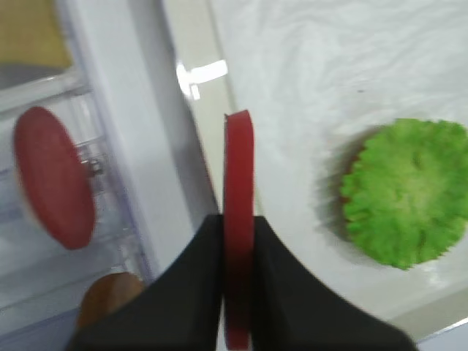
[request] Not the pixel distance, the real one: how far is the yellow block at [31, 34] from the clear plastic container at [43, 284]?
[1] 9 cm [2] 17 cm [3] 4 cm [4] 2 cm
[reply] 2
